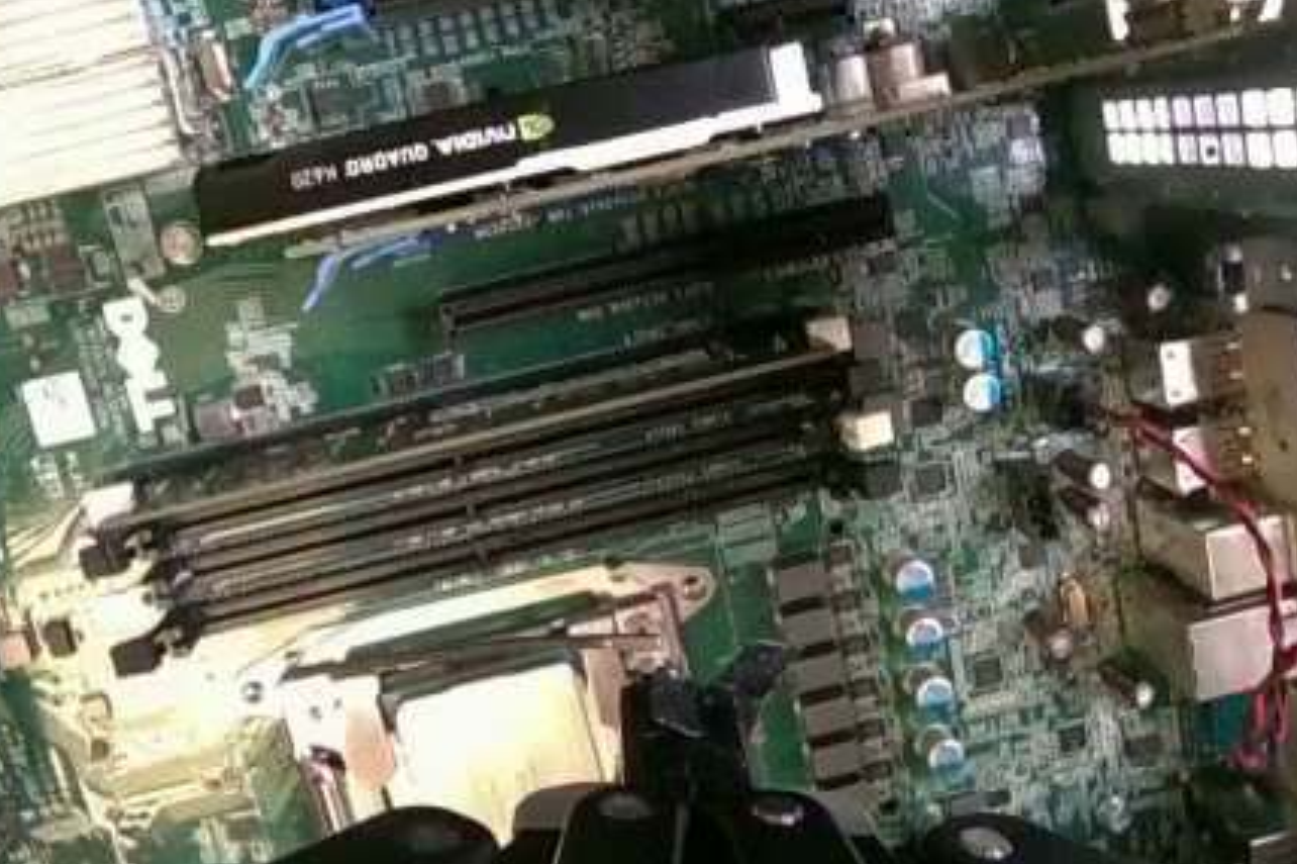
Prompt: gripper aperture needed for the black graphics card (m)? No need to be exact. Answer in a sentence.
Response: The black graphics card has a width of 0.01 meters.

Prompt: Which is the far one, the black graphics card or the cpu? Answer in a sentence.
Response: Comparing the cpu and the black graphics card, the more distant object is the cpu.

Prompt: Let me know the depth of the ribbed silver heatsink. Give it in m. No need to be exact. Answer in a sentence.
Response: The depth at the ribbed silver heatsink is 0.21 meters.

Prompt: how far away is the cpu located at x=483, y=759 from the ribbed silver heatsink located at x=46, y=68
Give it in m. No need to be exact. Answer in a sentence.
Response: The straight-line distance between the ribbed silver heatsink and the cpu is 0.16 meters.

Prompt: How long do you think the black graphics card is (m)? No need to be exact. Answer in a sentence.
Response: The real-world length of the black graphics card comes to approximately 0.09 meters.

